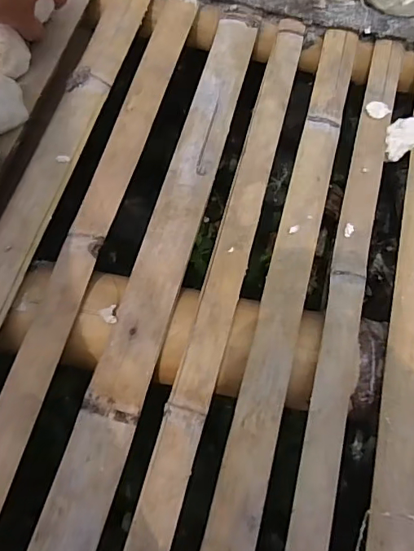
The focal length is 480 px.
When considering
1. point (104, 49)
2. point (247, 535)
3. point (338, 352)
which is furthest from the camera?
point (104, 49)

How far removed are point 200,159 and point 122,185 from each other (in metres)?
0.08

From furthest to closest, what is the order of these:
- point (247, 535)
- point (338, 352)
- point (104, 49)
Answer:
point (104, 49) > point (338, 352) > point (247, 535)

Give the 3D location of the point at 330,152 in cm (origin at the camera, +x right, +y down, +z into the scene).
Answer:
(12.4, -12.5, 46.8)

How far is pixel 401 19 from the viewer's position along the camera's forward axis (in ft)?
1.63

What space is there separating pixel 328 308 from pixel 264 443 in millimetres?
124

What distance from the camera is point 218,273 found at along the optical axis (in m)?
0.43

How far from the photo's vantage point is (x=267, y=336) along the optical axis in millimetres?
410

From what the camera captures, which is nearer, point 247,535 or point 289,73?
point 247,535

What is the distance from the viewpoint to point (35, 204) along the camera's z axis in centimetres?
43.7

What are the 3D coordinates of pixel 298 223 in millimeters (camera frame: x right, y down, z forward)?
(85, -50, 439)

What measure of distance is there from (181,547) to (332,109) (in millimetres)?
409

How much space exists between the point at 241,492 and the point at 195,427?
0.183 feet

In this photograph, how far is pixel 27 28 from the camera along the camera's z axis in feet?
1.43

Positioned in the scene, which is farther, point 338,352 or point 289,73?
point 289,73

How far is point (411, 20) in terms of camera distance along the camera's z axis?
501 millimetres

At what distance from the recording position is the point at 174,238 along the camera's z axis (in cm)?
43.3

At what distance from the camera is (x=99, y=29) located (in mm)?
494

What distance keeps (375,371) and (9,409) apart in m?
0.30

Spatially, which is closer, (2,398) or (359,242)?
(2,398)

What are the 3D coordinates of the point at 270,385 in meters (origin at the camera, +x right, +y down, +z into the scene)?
(0.051, 0.085, 0.398)

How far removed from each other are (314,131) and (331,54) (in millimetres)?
105

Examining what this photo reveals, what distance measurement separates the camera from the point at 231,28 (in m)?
0.50
